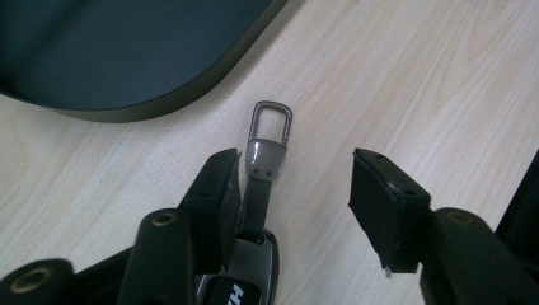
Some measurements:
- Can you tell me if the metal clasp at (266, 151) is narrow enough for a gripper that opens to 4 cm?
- yes
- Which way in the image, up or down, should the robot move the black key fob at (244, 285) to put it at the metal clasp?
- up
